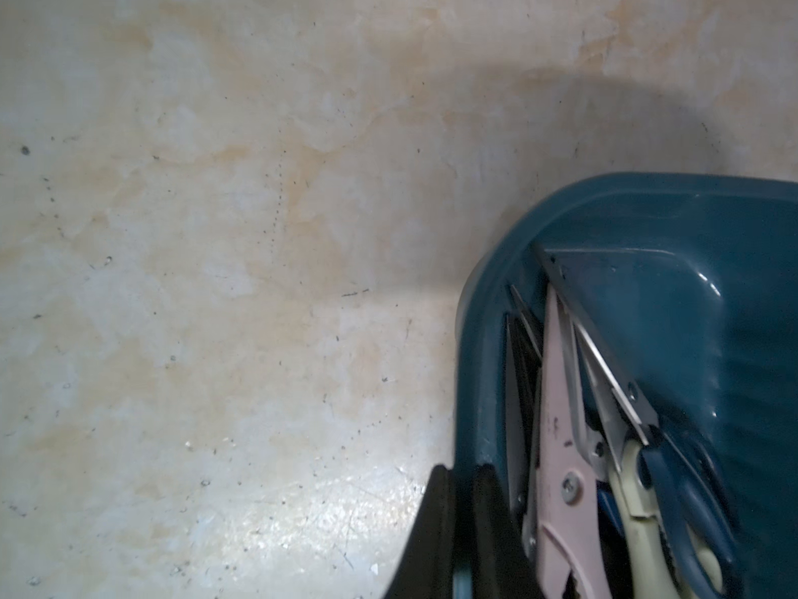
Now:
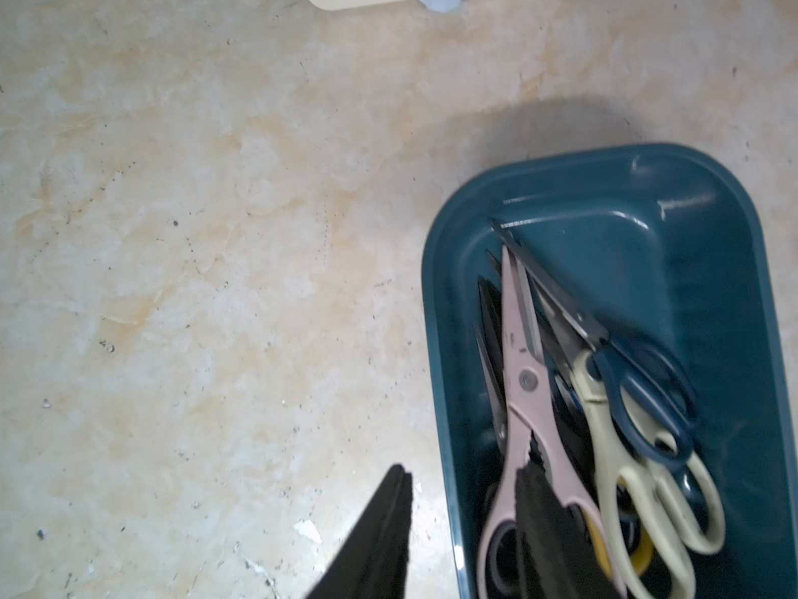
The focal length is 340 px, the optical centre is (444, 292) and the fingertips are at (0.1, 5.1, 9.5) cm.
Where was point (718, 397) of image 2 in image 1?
[771, 511]
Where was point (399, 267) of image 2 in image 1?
[382, 272]
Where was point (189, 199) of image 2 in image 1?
[52, 115]
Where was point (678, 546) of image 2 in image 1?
out of view
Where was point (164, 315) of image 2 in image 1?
out of view
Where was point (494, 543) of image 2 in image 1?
out of view
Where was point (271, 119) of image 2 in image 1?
[207, 13]
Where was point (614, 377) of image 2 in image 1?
[671, 485]
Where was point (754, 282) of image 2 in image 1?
out of view
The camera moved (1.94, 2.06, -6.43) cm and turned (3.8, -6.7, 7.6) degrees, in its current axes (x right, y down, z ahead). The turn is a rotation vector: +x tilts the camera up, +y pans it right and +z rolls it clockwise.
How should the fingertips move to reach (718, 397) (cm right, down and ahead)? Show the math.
Match in image 1: (771, 511)
Lens distortion: small
With the camera's turn undone = (771, 511) rotated by (-3.8, 6.7, -7.6) degrees = (912, 522)
Parallax in x = 912 - 718 = 194 px
Pixels from centre = 912 - 444 = 468 px
Depth = (focal length · move right - pixels from centre · move ahead) / parallax = (340 · 1.94 - 468 · (-6.43)) / 194 = (659.6 - (-3009.24)) / 194 = 3668.84 / 194 = 18.9 cm
Right of the camera ≈ 15.2 cm
Down from the camera ≈ 5.4 cm
From the fingertips = (right, down, depth) - fingertips = (15.2, 5.4, 18.9) - (0.1, 5.1, 9.5) = (15.1, 0.3, 9.4) cm
Between the fingers? no
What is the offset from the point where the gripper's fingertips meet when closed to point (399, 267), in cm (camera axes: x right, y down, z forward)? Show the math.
Match in image 1: (382, 272)
Lens distortion: small
With the camera's turn undone = (382, 272) rotated by (-3.8, 6.7, -7.6) degrees = (422, 300)
Parallax in y = 300 - 267 = 33 px
Pixels from centre = 300 - 292 = 8 px
Depth = (focal length · move down - pixels from centre · move ahead) / parallax = (340 · 2.06 - 8 · (-6.43)) / 33 = (700.4 - (-51.44)) / 33 = 751.84 / 33 = 22.8 cm
Right of the camera ≈ -3.0 cm
Down from the camera ≈ -1.5 cm
From the fingertips = (right, down, depth) - fingertips = (-3.0, -1.5, 22.8) - (0.1, 5.1, 9.5) = (-3.1, -6.6, 13.3) cm
Between the fingers? no
